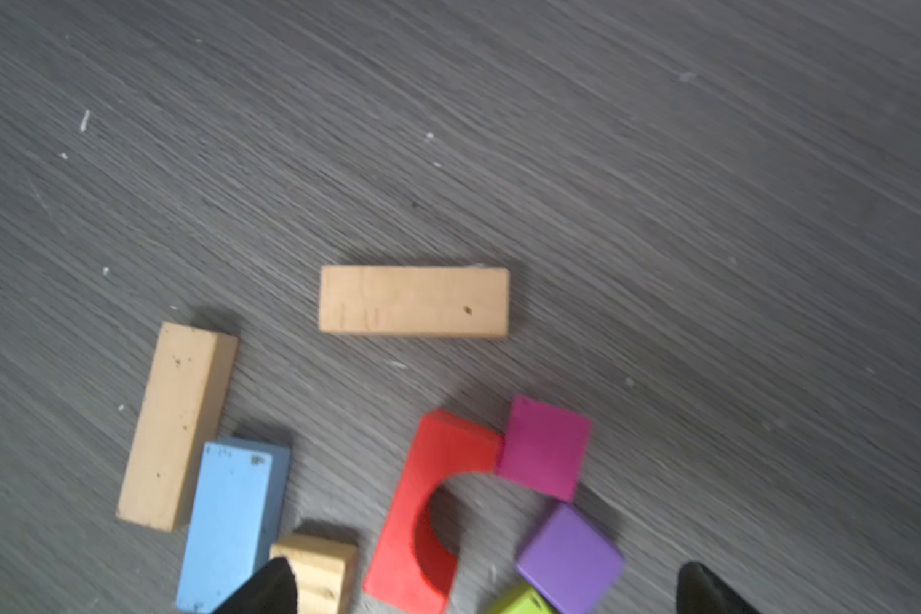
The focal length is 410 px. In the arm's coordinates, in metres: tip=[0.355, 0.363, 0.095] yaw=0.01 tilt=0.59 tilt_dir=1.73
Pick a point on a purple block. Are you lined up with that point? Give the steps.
Purple block: pixel (570, 562)
Spot straight below the gripper: (501, 499)
Error right in the picture ≈ 0.026 m
Error up in the picture ≈ -0.017 m
Picture right, in the arm's axes = (cos(yaw), sin(yaw)) = (cos(0.01), sin(0.01)) = (1.000, 0.010)
Picture up, in the arm's axes = (-sin(yaw), cos(yaw)) = (-0.010, 1.000)
Move = error right × picture right + error up × picture up = 0.026 × (1.000, 0.010) + (-0.017) × (-0.010, 1.000) = (0.026, -0.017) m
New position = tip + move = (0.355, 0.363) + (0.026, -0.017) = (0.381, 0.346) m
Distance to move = √(0.026² + (-0.017)²) = 0.031 m
Lined up (within 0.02 m)? 0.031 ≥ 0.02, so no
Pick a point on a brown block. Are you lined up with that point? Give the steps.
Brown block: pixel (193, 354)
Spot straight below the gripper: (501, 499)
Error right in the picture ≈ -0.122 m
Error up in the picture ≈ 0.056 m
Picture right, in the arm's axes = (cos(yaw), sin(yaw)) = (cos(0.01), sin(0.01)) = (1.000, 0.010)
Picture up, in the arm's axes = (-sin(yaw), cos(yaw)) = (-0.010, 1.000)
Move = error right × picture right + error up × picture up = -0.122 × (1.000, 0.010) + 0.056 × (-0.010, 1.000) = (-0.123, 0.055) m
New position = tip + move = (0.355, 0.363) + (-0.123, 0.055) = (0.232, 0.418) m
Distance to move = √((-0.123)² + 0.055²) = 0.135 m
Lined up (within 0.02 m)? 0.135 ≥ 0.02, so no
